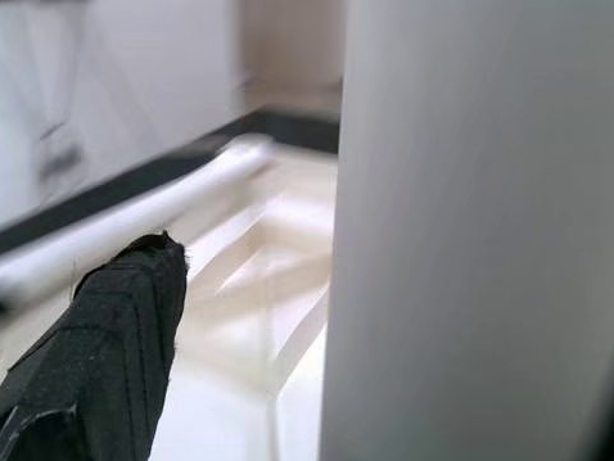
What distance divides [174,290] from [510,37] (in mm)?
75

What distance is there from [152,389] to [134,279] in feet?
0.06

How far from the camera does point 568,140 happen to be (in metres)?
0.04

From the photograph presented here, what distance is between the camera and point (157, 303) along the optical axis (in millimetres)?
85

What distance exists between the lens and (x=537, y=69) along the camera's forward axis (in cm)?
3.5

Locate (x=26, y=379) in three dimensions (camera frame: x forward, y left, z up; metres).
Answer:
(0.061, 0.033, -0.018)

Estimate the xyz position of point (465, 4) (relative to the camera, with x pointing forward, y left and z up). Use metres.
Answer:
(0.035, -0.011, 0.015)

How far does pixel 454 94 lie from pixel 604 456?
4.9 cm

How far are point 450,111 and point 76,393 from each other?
0.168 feet

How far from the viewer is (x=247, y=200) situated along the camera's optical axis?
548 millimetres

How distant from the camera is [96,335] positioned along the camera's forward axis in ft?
0.22

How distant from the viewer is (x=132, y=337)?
0.245ft

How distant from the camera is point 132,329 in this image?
0.245 ft

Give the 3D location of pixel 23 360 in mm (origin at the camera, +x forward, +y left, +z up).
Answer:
(66, 36, -16)

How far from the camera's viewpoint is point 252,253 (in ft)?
1.59

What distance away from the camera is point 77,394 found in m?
0.06
